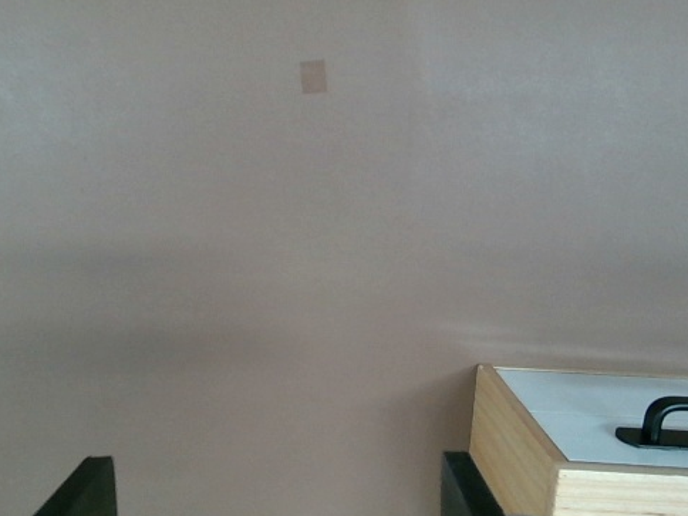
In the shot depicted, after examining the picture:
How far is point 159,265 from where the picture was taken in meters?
0.548

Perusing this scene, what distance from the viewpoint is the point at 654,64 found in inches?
20.93

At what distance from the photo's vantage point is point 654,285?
0.571 m

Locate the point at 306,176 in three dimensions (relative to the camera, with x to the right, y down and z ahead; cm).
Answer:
(-3.7, -7.9, 53.9)

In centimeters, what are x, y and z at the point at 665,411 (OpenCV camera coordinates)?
(23.9, 11.4, 42.0)

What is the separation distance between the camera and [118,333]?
557 mm

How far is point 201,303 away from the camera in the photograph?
555 mm

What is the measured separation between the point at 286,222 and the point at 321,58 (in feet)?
0.524

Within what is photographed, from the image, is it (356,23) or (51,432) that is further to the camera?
(51,432)

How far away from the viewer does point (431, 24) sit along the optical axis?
51.8cm

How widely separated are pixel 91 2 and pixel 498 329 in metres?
0.511

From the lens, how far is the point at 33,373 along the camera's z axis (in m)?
0.560

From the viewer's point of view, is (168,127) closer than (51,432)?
Yes

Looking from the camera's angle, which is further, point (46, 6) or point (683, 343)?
point (683, 343)

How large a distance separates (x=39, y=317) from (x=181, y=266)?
15.9cm

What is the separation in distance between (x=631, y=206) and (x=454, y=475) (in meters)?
0.502

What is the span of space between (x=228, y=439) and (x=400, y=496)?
19.5 centimetres

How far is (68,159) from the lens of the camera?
52.8 cm

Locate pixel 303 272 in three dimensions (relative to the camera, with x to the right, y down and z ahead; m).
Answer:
(-0.041, 0.014, 0.554)

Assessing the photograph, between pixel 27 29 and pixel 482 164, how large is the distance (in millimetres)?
456

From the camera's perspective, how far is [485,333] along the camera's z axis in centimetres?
57.5
